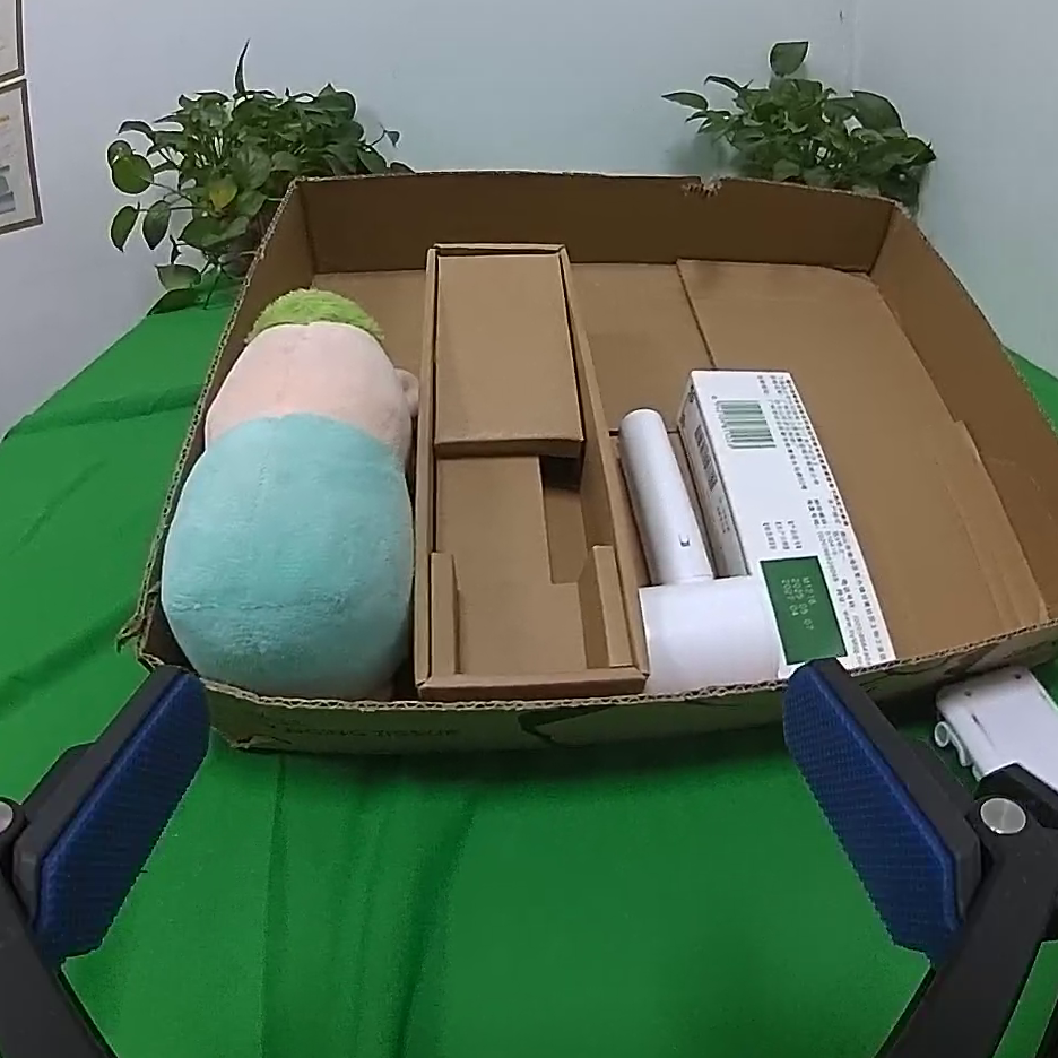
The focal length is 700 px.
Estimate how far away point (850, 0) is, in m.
1.001
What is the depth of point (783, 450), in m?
0.328
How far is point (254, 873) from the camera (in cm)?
21.7
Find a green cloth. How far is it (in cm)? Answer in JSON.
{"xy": [627, 946], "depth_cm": 19.7}
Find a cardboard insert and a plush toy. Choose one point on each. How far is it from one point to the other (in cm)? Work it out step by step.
Cardboard insert: at (527, 589), depth ≈ 28.5 cm
Plush toy: at (288, 538), depth ≈ 21.3 cm
Gap in the image plane ≈ 8.4 cm
Depth gap = 28.5 - 21.3 = 7.2 cm
Straight-line distance = √(gap in the image plane² + depth gap²) = √(8.4² + 7.2²) = 11.1 cm
